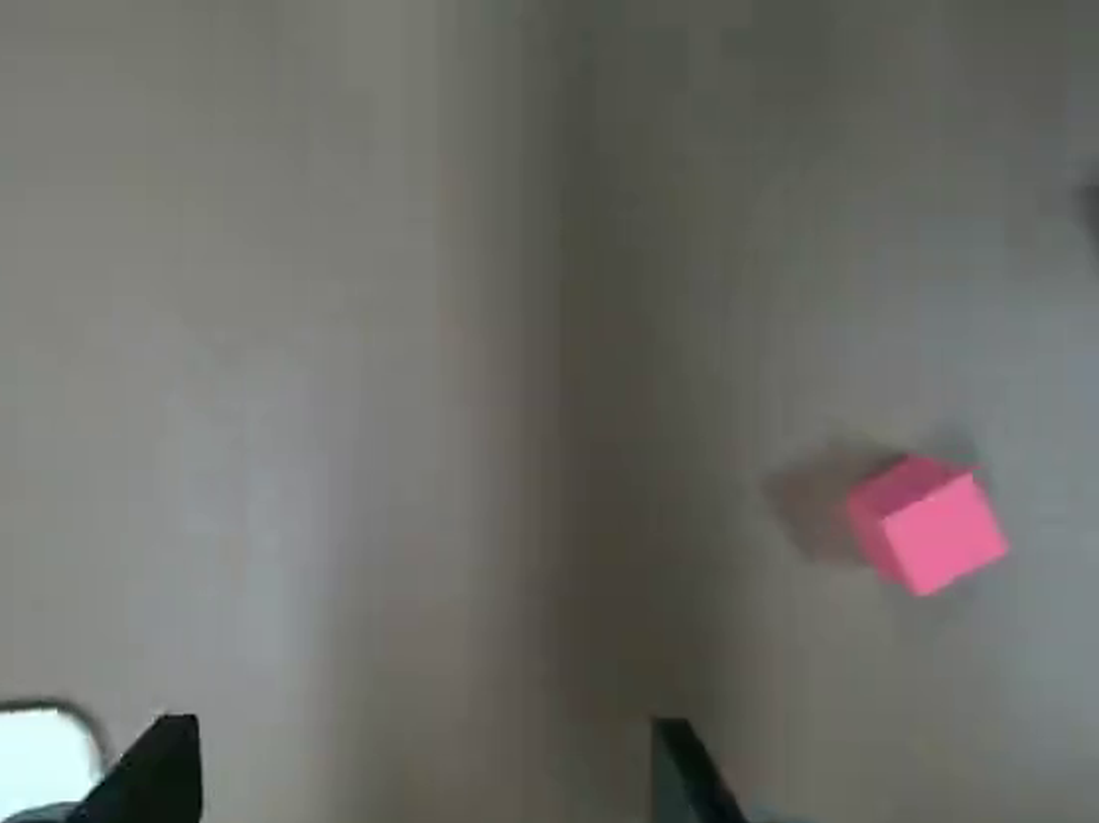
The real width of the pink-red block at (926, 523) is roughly 85 millimetres.
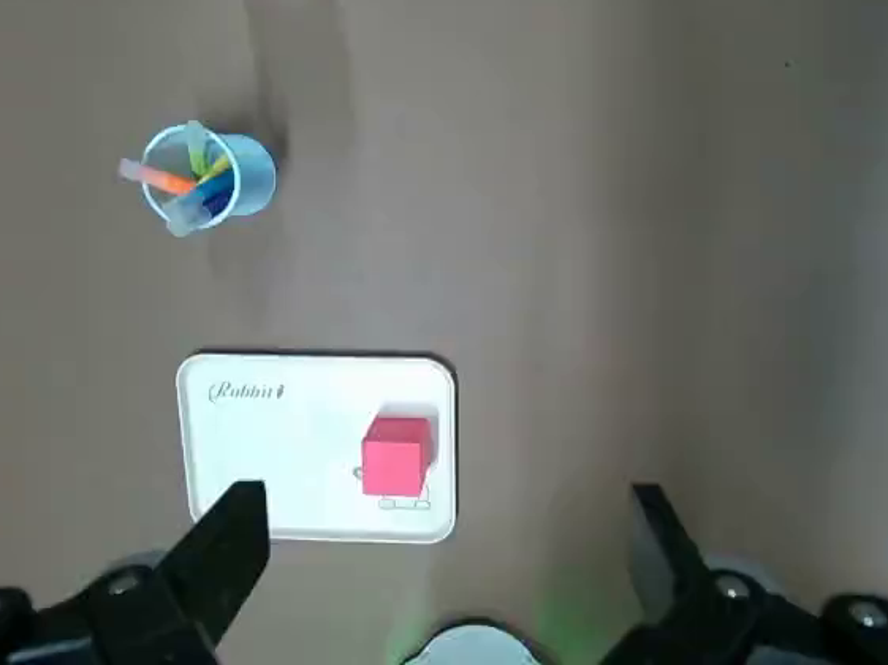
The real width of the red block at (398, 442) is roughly 70 millimetres.
